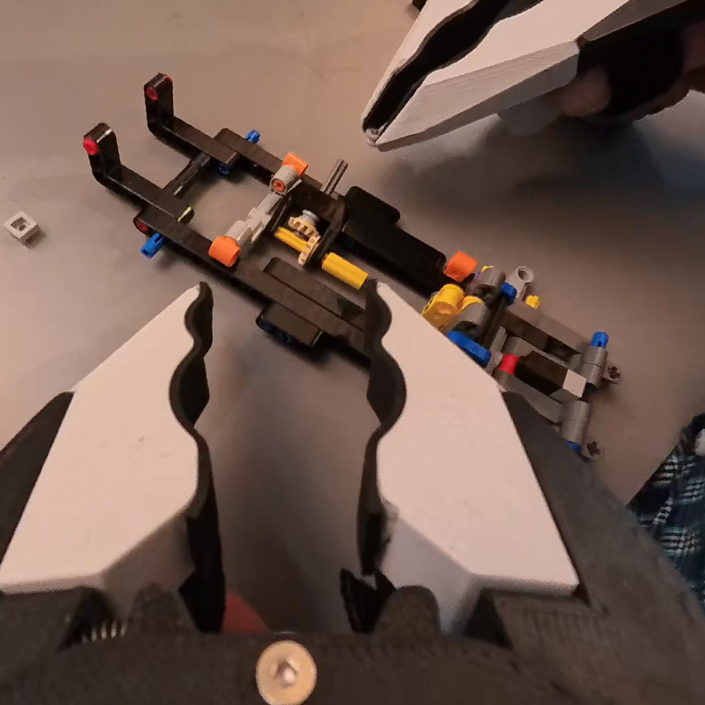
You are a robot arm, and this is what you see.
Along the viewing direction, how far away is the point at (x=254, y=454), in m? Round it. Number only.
0.16

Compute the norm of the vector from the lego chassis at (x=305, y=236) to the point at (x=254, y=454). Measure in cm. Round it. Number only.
8

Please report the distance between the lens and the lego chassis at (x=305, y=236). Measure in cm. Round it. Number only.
18

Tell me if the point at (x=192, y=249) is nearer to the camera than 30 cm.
yes

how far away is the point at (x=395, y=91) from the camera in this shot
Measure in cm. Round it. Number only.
17

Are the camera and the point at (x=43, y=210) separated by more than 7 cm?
yes

